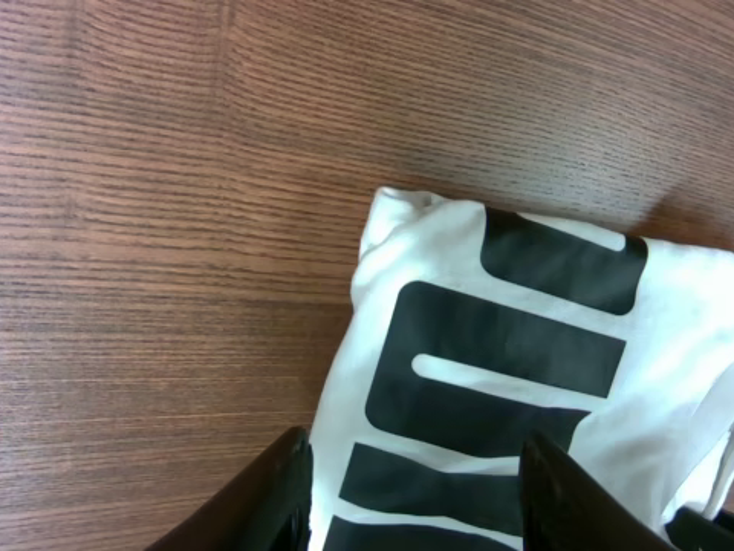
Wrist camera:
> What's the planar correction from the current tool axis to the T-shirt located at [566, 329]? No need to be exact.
The alignment correction needed for the T-shirt located at [566, 329] in the gripper's own frame is 5 cm right and 2 cm down.
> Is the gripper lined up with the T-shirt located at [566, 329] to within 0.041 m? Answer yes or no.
no
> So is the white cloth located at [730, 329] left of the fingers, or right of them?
For the white cloth located at [730, 329], it's right.
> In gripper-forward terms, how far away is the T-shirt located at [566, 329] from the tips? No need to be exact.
About 8 cm, forward only.
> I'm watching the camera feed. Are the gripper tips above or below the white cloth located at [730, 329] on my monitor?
In the image, the gripper tips are below the white cloth located at [730, 329].
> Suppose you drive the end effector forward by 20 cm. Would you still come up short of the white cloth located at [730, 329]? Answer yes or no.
no
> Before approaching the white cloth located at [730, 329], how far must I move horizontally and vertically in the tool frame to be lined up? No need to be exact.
Move the gripper 13 cm right and 4 cm down.
